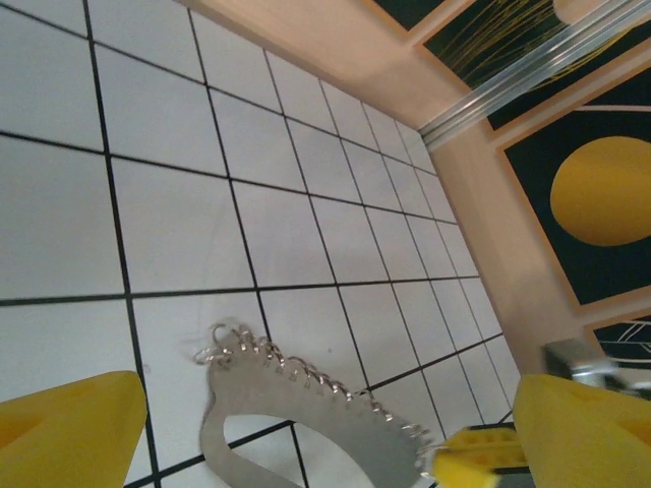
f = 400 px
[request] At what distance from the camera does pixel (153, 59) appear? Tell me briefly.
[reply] About 33.6 centimetres.
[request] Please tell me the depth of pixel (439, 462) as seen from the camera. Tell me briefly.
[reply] 25.2 centimetres, roughly.
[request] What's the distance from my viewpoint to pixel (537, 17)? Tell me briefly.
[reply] 61.8 centimetres, roughly.
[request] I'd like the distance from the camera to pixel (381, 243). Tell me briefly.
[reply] Maybe 48.9 centimetres.
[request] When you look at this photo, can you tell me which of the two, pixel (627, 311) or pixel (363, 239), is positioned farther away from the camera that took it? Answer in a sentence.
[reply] That's pixel (627, 311).
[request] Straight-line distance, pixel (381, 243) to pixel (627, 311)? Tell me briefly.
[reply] Looks like 44.1 centimetres.
